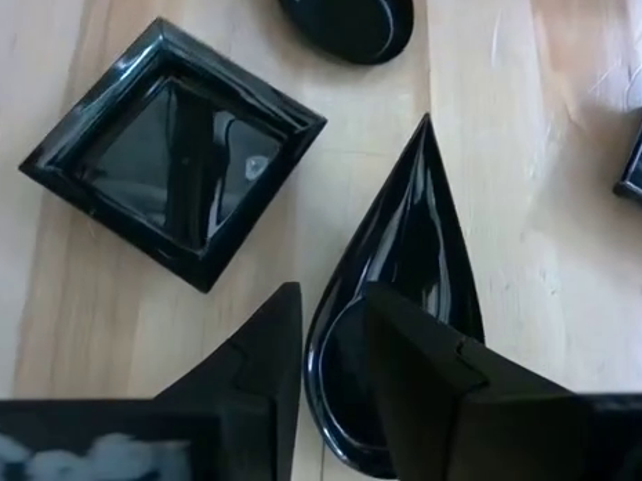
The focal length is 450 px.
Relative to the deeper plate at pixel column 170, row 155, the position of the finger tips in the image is lower.
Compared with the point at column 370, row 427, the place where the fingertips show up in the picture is higher.
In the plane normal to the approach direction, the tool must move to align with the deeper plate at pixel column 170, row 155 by 49 mm to the left and 29 mm up.
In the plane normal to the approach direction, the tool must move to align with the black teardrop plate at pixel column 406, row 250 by 19 mm to the right and 7 mm up.
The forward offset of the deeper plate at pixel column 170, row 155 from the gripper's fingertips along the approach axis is 39 mm.
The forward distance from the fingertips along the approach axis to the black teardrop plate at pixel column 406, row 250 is 18 mm.
